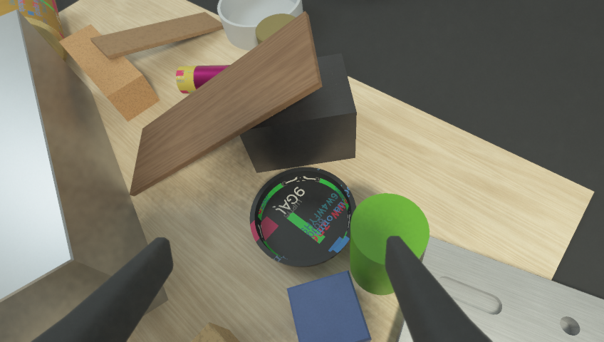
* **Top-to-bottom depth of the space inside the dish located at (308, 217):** 1.0 cm
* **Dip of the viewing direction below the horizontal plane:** 58 degrees
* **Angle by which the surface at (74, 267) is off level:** 90 degrees
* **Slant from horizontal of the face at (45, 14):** 67 degrees
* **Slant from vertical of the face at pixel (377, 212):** 90 degrees
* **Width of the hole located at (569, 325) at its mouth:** 0.9 cm
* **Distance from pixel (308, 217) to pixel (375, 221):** 8.1 cm
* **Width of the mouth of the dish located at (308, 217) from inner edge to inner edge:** 6.8 cm
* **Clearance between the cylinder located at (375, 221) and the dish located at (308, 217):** 0.4 cm
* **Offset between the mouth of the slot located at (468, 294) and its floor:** 0.4 cm
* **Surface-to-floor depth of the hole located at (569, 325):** 0.9 cm
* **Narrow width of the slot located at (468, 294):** 1.1 cm
